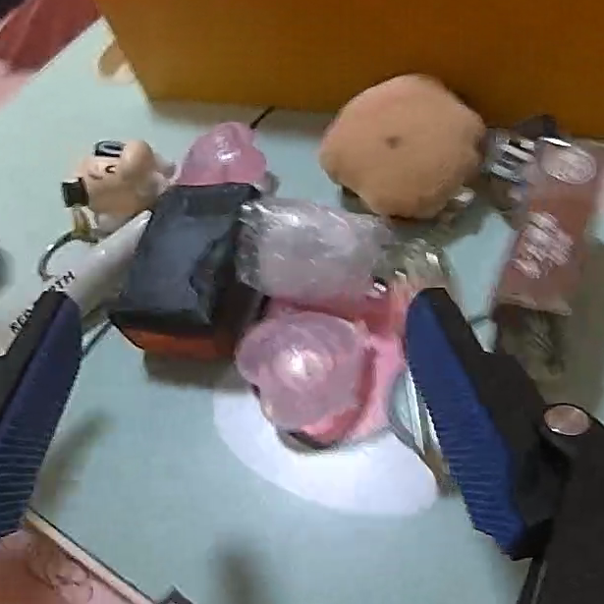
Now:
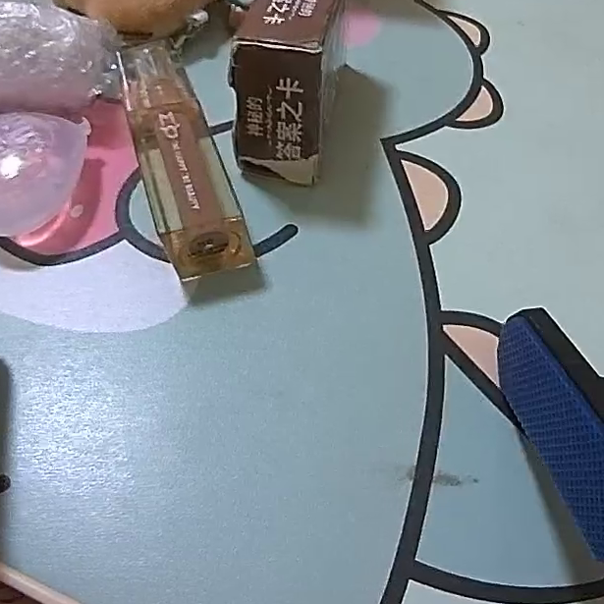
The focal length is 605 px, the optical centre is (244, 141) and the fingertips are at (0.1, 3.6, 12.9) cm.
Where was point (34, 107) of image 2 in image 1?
[316, 307]
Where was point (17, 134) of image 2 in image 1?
[303, 344]
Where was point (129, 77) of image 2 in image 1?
[400, 270]
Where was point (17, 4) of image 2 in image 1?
[296, 208]
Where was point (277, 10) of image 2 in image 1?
[535, 255]
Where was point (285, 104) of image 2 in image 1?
[538, 340]
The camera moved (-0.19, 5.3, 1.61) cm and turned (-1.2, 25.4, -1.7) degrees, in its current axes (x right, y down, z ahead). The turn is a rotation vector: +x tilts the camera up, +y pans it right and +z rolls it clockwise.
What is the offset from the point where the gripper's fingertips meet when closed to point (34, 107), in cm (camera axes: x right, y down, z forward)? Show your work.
In image 1: (316, 307)
Lens distortion: small
With the camera's turn undone = (316, 307) rotated by (1.2, -25.4, 1.7) degrees = (35, 299)
Shift in y = 299 - 107 = 192 px
Pixels from centre = 299 - 141 = 158 px
Depth = (focal length · move down - pixels from centre · move ahead) / shift = (605 · 5.3 - 158 · 1.61) / 192 = (3206.5 - 254.38) / 192 = 2952.12 / 192 = 15.4 cm
Right of the camera ≈ -5.6 cm
Down from the camera ≈ -0.9 cm
Offset = (right, down, depth) - fingertips = (-5.6, -0.9, 15.4) - (0.1, 3.6, 12.9) = (-5.7, -4.5, 2.5) cm
Is that point where the fingertips would close? no
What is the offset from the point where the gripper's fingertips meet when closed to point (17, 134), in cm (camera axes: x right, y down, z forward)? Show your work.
In image 1: (303, 344)
Lens distortion: small
With the camera's turn undone = (303, 344) rotated by (1.2, -25.4, 1.7) degrees = (20, 339)
Shift in y = 339 - 134 = 205 px
Pixels from centre = 339 - 141 = 198 px
Depth = (focal length · move down - pixels from centre · move ahead) / shift = (605 · 5.3 - 198 · 1.61) / 205 = (3206.5 - 318.78) / 205 = 2887.72 / 205 = 14.1 cm
Right of the camera ≈ -5.6 cm
Down from the camera ≈ -0.2 cm
Offset = (right, down, depth) - fingertips = (-5.6, -0.2, 14.1) - (0.1, 3.6, 12.9) = (-5.7, -3.8, 1.2) cm
Is that point where the fingertips would close? no
